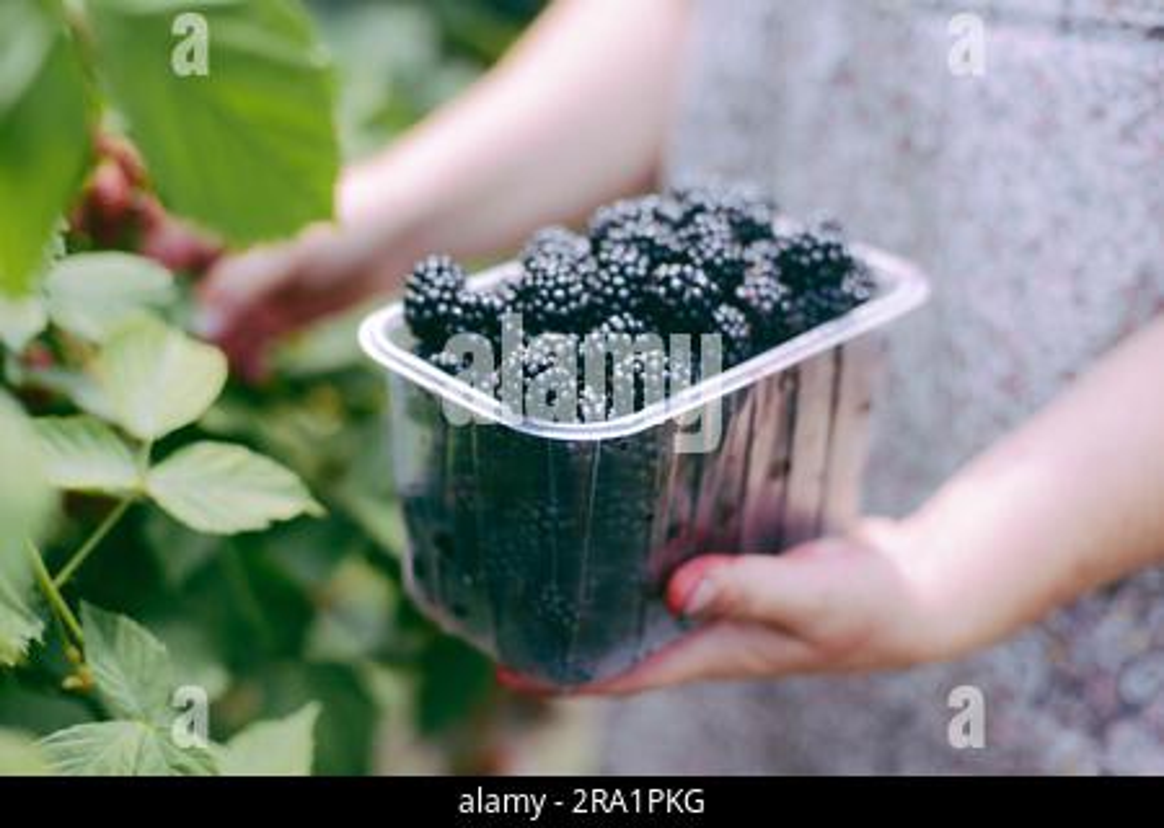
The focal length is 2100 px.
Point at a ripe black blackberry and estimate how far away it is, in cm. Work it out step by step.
Pixel: (640, 228)
Edges: (591, 221), (679, 239)
Apparent size = sqrt((679 - 591)^2 + (239 - 221)^2) = 90 px
Real size ≈ 2.8 cm
Depth = focal length * real size / apparent size = 2100 * 2.8 / 90 = 65.3 cm
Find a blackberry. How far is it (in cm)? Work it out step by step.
Pixel: (554, 285)
Edges: (547, 329), (565, 231)
Apparent size = sqrt((565 - 547)^2 + (329 - 231)^2) = 100 px
Real size ≈ 2.9 cm
Depth = focal length * real size / apparent size = 2100 * 2.9 / 100 = 60.9 cm
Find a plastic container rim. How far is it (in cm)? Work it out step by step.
Pixel: (676, 404)
Edges: (371, 358), (924, 301)
Apparent size = sqrt((924 - 371)^2 + (358 - 301)^2) = 556 px
Real size ≈ 17.0 cm
Depth = focal length * real size / apparent size = 2100 * 17.0 / 556 = 64.2 cm
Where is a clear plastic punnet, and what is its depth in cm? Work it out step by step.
Pixel: (624, 485)
Edges: (412, 557), (873, 402)
Apparent size = sqrt((873 - 412)^2 + (557 - 402)^2) = 486 px
Real size ≈ 14.8 cm
Depth = focal length * real size / apparent size = 2100 * 14.8 / 486 = 64.0 cm
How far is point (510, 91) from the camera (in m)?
0.85
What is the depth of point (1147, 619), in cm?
71.6
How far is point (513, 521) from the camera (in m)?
0.62
